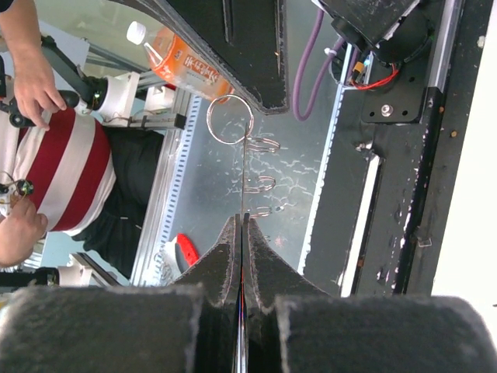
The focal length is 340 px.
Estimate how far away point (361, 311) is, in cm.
3.2
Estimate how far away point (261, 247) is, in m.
0.105
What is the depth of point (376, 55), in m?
0.397
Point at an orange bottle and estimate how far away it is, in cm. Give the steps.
Pixel: (178, 65)
Opposite edges: (131, 23), (216, 98)
Span in the image = sqrt((216 - 131)**2 + (98 - 23)**2) = 113 px
Physical span ~ 17.8 cm
Depth = focal length * physical span / span in the image = 340 * 17.8 / 113 = 53.6 cm
